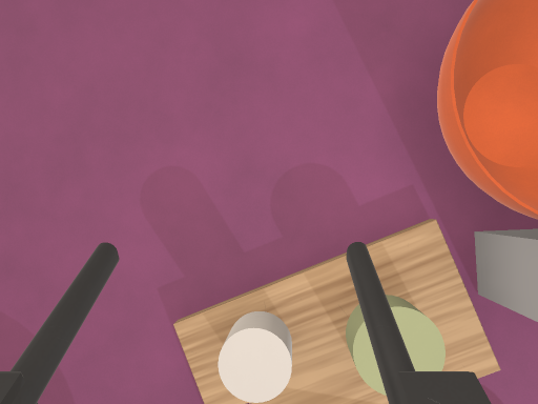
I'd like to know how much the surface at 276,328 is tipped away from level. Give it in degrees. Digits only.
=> 90
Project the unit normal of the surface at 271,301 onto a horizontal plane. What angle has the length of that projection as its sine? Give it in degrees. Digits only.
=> 0
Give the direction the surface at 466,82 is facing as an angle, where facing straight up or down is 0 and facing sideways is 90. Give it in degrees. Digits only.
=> 43
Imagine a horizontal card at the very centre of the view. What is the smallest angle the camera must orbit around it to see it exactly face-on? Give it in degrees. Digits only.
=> 4
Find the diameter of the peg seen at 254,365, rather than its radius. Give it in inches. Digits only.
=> 1.5
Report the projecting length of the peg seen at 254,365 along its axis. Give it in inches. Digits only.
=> 1.1
